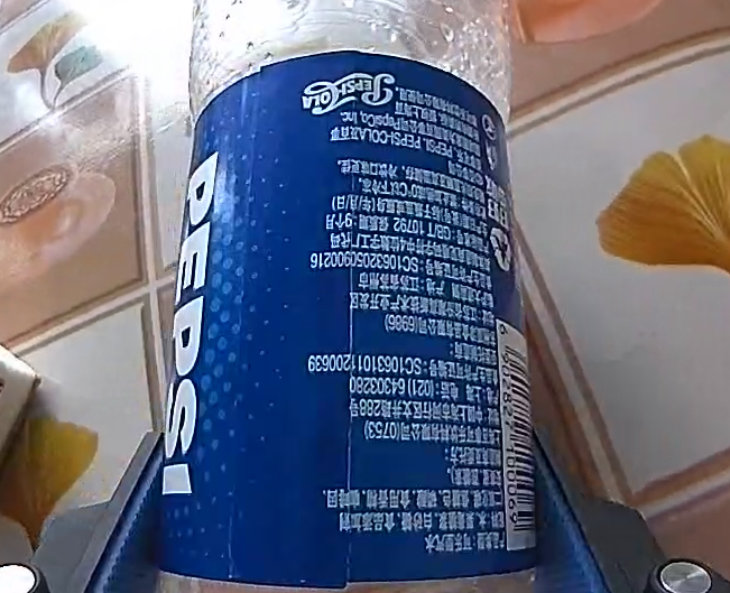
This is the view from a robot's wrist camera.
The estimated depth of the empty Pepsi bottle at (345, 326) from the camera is 0.086 m.
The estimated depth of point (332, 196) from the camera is 0.093 m.
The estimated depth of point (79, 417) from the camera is 0.184 m.
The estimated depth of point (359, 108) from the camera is 0.098 m.
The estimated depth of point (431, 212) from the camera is 0.095 m.
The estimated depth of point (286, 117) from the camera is 0.097 m.
